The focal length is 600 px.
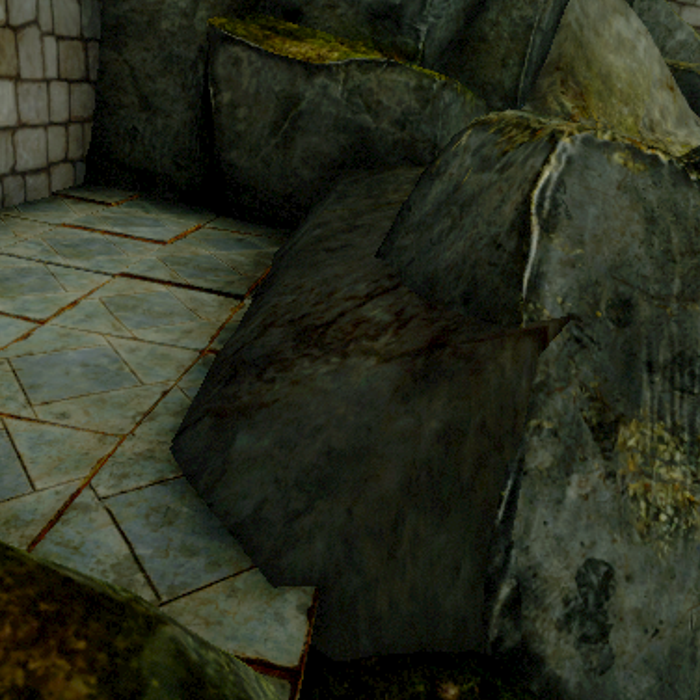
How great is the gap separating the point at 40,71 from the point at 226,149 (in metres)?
1.51

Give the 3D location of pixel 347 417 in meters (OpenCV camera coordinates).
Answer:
(-0.01, 0.22, 1.88)

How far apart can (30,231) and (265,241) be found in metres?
1.73

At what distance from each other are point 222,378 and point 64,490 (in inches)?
29.2

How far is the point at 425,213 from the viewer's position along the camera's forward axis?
273cm

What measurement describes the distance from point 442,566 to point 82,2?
18.1 ft

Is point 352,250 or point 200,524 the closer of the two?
point 200,524

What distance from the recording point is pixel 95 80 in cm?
549

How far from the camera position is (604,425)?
194cm

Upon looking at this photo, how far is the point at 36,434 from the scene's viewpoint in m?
2.06

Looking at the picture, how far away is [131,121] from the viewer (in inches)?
219

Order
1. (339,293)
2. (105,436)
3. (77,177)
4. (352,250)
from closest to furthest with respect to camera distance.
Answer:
(105,436) → (339,293) → (352,250) → (77,177)

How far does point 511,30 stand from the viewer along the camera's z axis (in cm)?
627

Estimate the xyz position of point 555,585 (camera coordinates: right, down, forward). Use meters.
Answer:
(0.60, 0.70, 1.74)

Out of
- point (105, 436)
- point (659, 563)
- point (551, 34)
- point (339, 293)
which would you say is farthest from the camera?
point (551, 34)

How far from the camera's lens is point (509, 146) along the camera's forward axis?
7.92 feet

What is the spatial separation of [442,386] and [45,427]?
142cm

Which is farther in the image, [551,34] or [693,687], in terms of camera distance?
[551,34]

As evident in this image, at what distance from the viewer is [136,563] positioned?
61.7 inches

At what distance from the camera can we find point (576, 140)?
2096 millimetres

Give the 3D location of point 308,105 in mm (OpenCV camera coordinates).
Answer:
(-355, -1981, 4942)

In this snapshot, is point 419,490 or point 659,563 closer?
point 419,490

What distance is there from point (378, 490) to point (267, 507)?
1.13 feet
